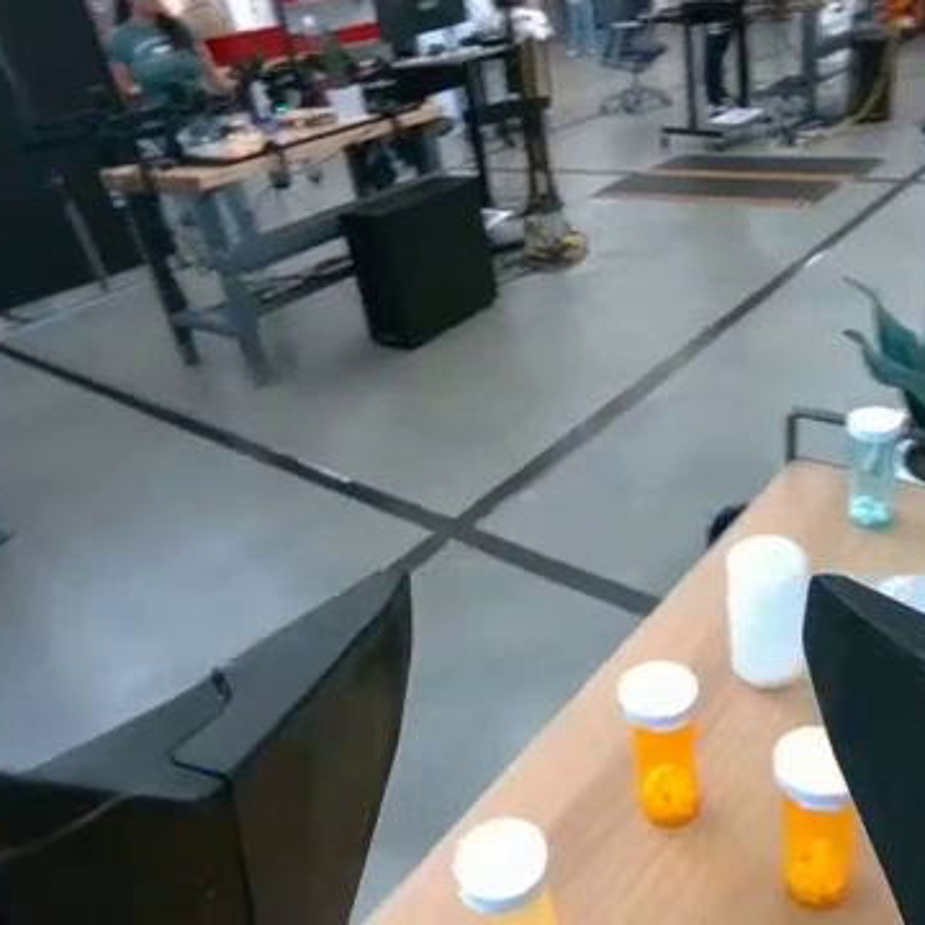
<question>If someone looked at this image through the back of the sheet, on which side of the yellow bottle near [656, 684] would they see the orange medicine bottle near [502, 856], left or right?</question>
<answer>Right</answer>
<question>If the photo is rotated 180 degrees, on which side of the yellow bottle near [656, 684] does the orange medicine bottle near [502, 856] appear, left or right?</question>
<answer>Right</answer>
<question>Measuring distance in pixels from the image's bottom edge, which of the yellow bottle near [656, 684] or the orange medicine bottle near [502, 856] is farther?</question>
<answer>The yellow bottle</answer>
